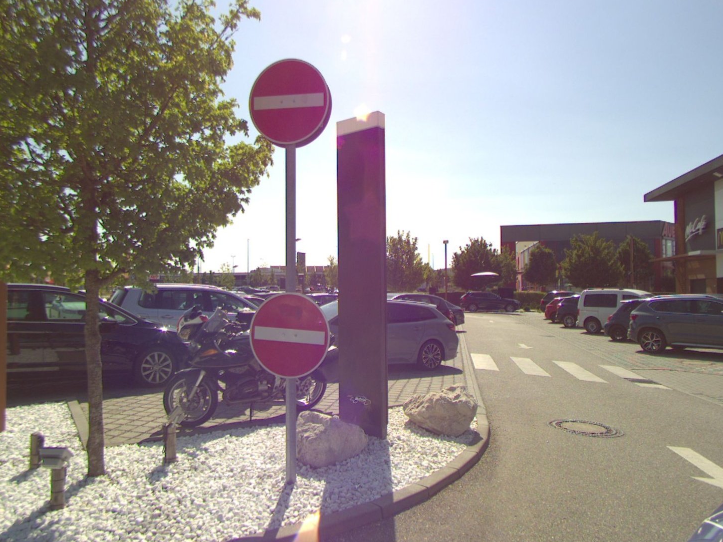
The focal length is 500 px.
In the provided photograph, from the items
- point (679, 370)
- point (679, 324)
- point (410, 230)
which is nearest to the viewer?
point (679, 370)

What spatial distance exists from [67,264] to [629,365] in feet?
42.0

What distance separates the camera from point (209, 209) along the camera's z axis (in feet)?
11.1

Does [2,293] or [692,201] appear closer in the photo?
[2,293]

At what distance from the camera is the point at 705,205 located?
122 ft

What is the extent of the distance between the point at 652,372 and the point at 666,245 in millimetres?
80502

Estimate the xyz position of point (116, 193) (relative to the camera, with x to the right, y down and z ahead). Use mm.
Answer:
(-1538, -470, 3013)

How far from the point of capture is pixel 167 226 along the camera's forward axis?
3422mm

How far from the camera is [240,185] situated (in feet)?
12.5

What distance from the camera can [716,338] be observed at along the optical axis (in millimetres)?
13726

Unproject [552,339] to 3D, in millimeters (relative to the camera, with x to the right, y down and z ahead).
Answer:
(6792, 2358, 18440)

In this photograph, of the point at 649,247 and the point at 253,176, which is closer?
the point at 253,176

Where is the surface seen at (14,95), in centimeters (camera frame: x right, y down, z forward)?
(-178, -87, 242)

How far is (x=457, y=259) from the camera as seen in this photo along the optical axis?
49.2 metres

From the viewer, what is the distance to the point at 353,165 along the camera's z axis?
16.2 feet

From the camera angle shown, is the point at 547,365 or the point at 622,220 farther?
the point at 622,220

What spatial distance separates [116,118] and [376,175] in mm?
2659

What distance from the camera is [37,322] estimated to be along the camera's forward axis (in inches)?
260

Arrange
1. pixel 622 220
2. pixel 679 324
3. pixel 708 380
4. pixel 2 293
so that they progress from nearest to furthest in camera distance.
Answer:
pixel 2 293 < pixel 708 380 < pixel 679 324 < pixel 622 220

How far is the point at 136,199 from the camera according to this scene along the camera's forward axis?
310cm

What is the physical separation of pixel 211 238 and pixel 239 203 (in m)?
0.62

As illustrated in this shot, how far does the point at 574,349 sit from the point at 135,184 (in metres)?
14.3

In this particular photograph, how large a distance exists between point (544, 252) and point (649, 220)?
19.2 metres
